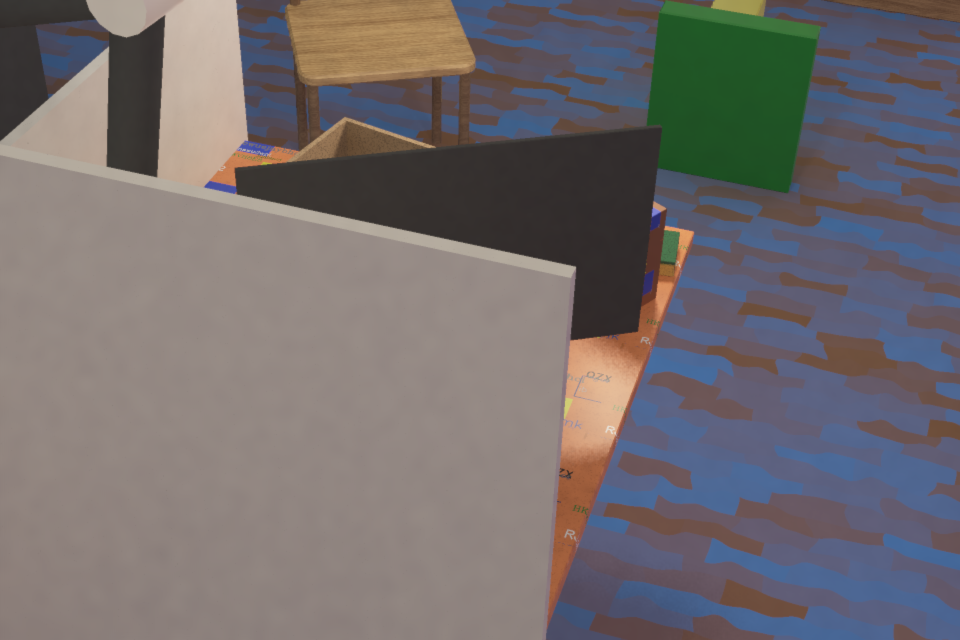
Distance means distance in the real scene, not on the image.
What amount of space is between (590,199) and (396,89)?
8.212 feet

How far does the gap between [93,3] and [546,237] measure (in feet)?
2.199

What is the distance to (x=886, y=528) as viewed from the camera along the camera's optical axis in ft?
9.921

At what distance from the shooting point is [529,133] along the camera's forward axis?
166.40 inches

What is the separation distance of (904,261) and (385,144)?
180.3 cm

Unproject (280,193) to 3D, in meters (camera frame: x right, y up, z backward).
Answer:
(-0.257, 0.163, -1.876)

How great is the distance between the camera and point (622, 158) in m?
1.966

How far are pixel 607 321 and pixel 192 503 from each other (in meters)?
0.661

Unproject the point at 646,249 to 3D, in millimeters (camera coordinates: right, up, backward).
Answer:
(237, 100, -2073)

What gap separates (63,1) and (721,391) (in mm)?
1947

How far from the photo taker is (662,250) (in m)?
2.470

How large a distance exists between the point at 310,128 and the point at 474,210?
1.740 m

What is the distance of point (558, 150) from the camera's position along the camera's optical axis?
76.14 inches

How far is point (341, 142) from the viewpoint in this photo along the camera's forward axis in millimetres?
2520

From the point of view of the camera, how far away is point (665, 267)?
8.049 feet

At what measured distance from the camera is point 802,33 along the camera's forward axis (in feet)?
12.239

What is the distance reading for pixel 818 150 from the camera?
13.756 feet

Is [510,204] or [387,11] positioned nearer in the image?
[510,204]

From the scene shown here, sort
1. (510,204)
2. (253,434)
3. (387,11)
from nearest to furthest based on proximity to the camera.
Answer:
(253,434) → (510,204) → (387,11)

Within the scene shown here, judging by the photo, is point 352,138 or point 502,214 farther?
point 352,138

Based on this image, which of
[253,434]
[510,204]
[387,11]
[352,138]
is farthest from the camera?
[387,11]

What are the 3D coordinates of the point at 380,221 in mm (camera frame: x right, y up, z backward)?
(-132, 131, -1939)

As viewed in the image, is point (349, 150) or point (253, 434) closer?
point (253, 434)
